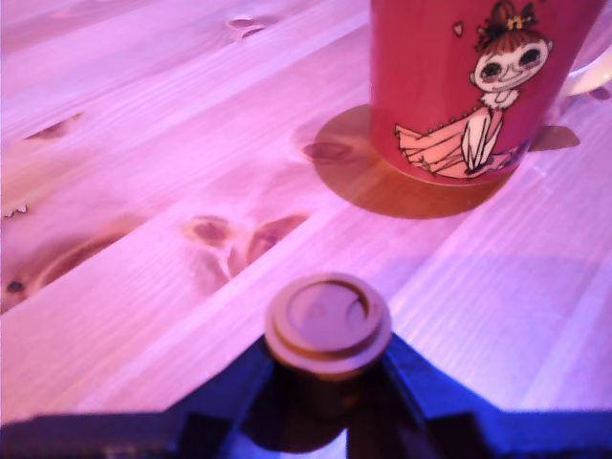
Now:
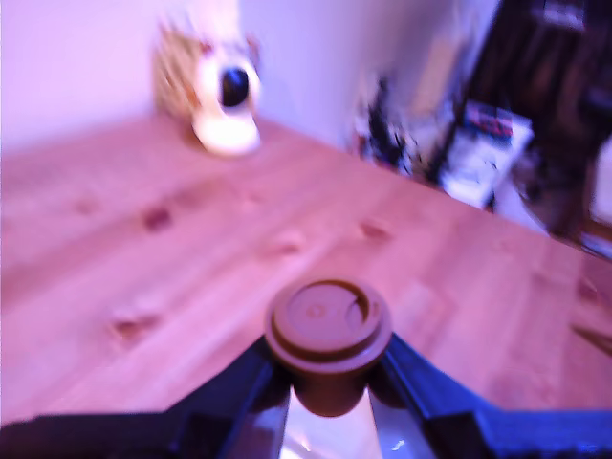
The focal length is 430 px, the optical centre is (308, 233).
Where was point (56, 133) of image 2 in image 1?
out of view
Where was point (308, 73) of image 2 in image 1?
out of view
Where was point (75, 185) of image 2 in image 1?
out of view
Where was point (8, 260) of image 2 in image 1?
out of view
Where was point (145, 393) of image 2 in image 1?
[269, 65]
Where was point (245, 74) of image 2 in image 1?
out of view
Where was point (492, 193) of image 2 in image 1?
out of view
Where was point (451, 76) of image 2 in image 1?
out of view
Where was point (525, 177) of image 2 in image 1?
out of view
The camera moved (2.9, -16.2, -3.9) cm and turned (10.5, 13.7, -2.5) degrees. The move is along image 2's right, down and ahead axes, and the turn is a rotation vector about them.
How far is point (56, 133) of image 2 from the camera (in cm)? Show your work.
Match in image 1: out of view, so can't triangulate
Estimated depth ≈ 54.7 cm
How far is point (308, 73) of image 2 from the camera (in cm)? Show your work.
Match in image 1: out of view, so can't triangulate
Estimated depth ≈ 98.6 cm
